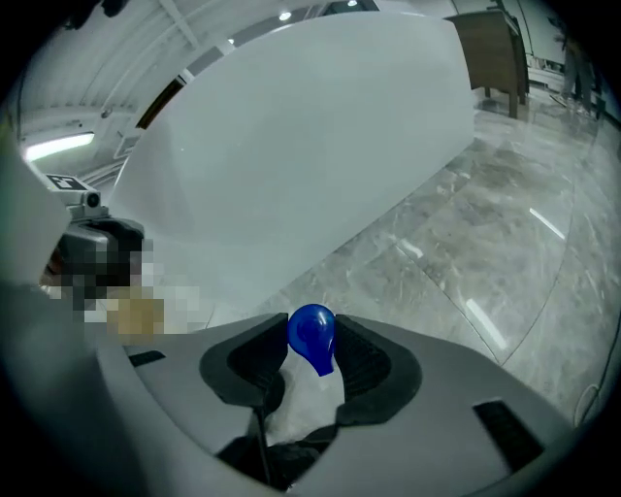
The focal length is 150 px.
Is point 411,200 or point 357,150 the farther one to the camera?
point 411,200

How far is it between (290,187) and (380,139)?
26.3cm

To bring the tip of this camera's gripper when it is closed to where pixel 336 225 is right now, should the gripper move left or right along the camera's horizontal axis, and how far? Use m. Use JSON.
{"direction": "right", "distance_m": 0.076}

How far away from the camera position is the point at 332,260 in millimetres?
464

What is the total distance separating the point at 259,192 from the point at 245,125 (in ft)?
0.454

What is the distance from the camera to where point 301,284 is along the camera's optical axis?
0.472m

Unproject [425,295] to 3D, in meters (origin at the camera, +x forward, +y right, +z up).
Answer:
(0.269, 0.251, -0.117)

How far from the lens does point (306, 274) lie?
0.488m

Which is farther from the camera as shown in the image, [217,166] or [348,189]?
[348,189]

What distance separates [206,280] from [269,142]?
411 millimetres

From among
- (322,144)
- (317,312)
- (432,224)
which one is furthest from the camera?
(432,224)

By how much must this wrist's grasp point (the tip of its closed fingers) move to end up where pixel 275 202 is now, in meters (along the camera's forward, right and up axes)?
(0.220, -0.079, 0.147)

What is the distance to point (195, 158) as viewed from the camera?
8.49 inches

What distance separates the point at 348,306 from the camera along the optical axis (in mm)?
352

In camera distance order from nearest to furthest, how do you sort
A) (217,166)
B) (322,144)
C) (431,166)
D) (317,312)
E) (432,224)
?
(317,312) → (217,166) → (322,144) → (432,224) → (431,166)

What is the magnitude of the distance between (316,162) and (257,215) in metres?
0.183

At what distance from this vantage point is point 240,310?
1.665 ft

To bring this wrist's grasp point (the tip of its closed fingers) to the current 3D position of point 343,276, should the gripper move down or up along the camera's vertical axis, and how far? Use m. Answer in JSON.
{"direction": "down", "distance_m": 0.042}

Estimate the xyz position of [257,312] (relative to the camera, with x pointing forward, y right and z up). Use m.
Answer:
(0.502, -0.205, -0.258)

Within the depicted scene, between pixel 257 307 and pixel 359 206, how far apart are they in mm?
505

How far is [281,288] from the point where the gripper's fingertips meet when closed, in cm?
42.4

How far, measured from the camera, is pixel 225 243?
0.341 m

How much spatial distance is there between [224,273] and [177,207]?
22.2 cm

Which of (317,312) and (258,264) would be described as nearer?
(317,312)

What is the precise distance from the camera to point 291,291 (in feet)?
1.561

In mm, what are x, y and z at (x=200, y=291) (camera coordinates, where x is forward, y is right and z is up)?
(397, -365, -158)

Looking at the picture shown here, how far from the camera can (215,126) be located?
19.8 cm
